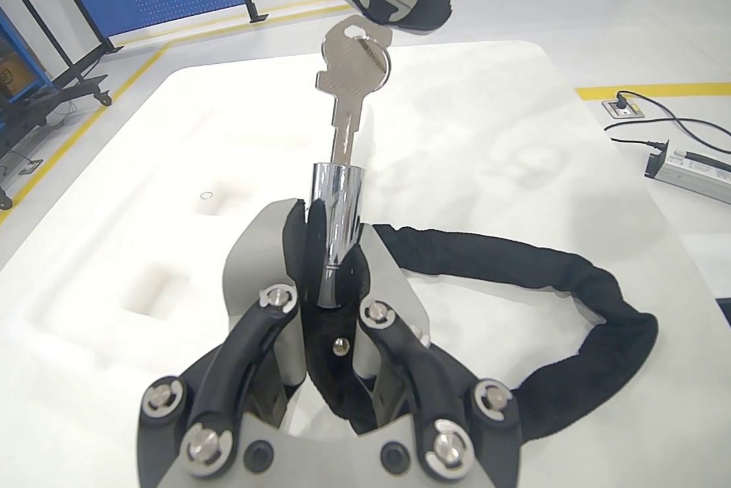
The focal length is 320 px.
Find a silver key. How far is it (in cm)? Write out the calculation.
Location: (356, 62)
Opposite edges: (339, 163), (362, 17)
Size in the image = √((362 − 339)² + (163 − 17)²) = 148 px
Actual size ≈ 4.9 cm
Distance from the camera = focal length × actual size / size in the image = 320 × 4.9 / 148 = 10.6 cm
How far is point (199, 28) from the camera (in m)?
2.828
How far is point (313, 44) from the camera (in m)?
2.112
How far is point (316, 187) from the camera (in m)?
0.113
